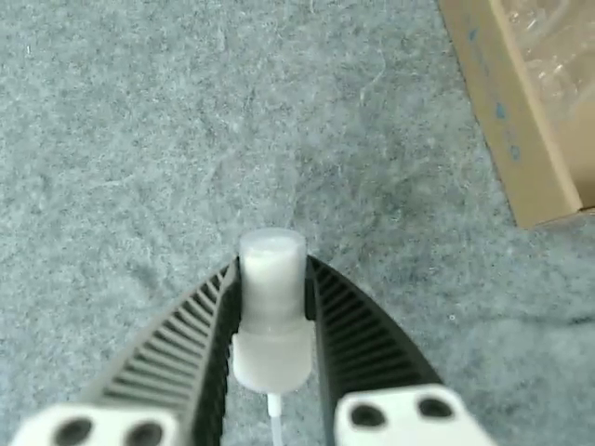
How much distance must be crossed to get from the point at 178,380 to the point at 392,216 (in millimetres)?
166

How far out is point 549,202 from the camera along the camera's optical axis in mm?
198

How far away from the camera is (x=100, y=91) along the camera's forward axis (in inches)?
9.96

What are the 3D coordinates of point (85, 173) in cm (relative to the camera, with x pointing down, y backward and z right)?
(-3.1, -24.5, -12.3)

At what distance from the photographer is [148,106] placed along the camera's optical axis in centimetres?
25.0

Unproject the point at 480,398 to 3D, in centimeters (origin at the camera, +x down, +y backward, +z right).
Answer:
(8.5, -21.1, 9.2)

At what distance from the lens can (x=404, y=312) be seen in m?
0.220

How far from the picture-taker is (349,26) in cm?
24.9

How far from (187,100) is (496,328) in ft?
0.697

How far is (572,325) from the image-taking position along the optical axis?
0.212 meters

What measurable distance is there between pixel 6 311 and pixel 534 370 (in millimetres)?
285

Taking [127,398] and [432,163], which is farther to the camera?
[432,163]

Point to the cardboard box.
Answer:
(521, 139)

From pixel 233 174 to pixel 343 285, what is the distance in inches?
5.42

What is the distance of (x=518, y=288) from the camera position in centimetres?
21.8

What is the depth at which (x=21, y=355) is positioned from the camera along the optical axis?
0.233 meters

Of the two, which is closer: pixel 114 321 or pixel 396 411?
pixel 396 411

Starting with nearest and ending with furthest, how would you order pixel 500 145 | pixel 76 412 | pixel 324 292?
pixel 76 412 → pixel 324 292 → pixel 500 145
